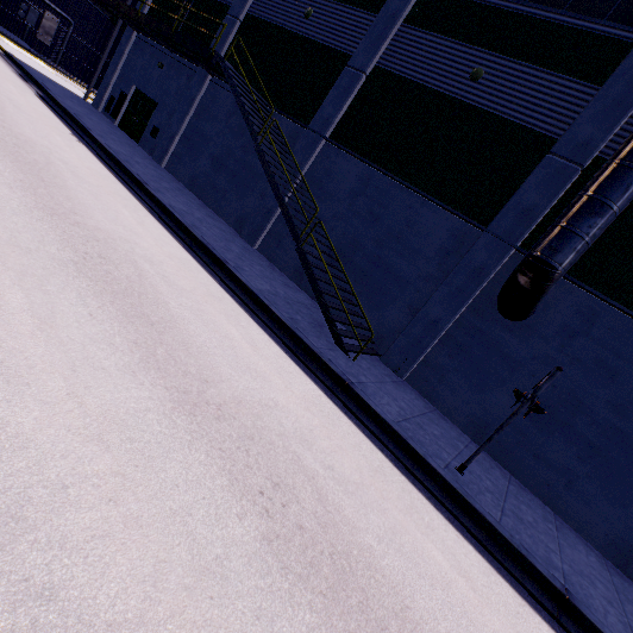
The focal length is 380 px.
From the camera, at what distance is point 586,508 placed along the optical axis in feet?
31.2

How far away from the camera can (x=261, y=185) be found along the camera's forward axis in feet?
52.9

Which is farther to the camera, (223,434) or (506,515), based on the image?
(506,515)

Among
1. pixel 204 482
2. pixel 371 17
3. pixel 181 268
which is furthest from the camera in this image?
pixel 371 17

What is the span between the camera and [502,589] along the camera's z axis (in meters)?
5.48

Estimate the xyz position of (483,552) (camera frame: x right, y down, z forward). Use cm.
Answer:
(270, 384, 609)

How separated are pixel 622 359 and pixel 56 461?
461 inches

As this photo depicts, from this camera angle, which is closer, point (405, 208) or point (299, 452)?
point (299, 452)

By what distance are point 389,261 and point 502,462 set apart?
687 centimetres

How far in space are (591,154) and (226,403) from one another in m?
11.3

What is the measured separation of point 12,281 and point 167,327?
6.66 ft

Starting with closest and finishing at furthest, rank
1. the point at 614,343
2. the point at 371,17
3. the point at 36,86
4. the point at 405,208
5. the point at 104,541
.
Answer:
1. the point at 104,541
2. the point at 614,343
3. the point at 405,208
4. the point at 371,17
5. the point at 36,86

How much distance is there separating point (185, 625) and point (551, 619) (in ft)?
19.5

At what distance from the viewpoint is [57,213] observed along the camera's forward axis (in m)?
7.01

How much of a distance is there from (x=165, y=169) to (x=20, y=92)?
6159 millimetres

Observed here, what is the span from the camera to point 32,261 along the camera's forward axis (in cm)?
511

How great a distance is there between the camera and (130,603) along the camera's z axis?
2356mm

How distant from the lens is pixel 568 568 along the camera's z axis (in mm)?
7074

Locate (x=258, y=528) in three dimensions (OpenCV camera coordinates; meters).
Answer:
(-0.57, 2.07, 3.58)

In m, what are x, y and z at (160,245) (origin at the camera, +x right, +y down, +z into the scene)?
(-3.82, -1.70, 9.19)

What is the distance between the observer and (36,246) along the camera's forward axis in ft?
18.0

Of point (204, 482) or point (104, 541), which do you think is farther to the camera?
point (204, 482)

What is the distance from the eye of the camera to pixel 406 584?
167 inches
